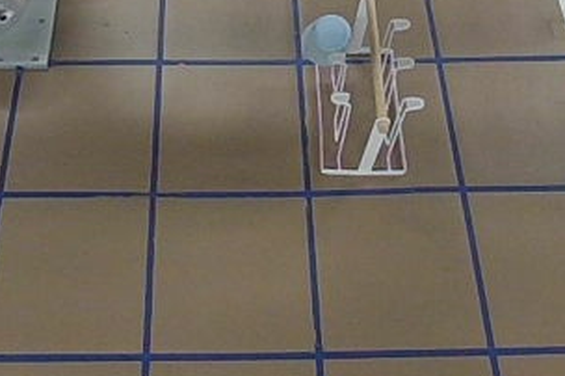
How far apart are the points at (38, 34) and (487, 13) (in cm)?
79.8
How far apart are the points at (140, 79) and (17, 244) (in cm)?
33.2
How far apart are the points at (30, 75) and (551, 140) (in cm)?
86.5
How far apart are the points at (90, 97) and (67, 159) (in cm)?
11.5
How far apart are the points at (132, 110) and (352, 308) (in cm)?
46.3
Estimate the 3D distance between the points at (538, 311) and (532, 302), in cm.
1.4
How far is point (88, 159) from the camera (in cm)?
109.4
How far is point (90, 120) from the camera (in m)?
1.13
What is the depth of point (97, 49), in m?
1.20
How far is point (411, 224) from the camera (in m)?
1.03
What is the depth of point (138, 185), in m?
1.07
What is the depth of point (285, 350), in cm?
94.9
